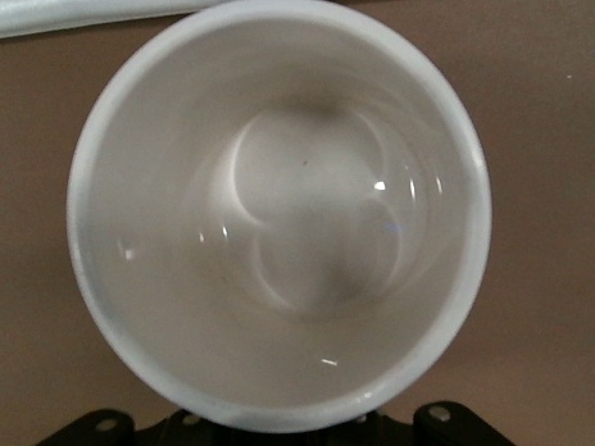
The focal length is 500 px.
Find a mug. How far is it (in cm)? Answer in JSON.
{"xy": [278, 205], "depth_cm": 19.5}
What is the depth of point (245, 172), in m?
0.196
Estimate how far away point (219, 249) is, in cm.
19.2
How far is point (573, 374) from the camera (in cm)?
21.5
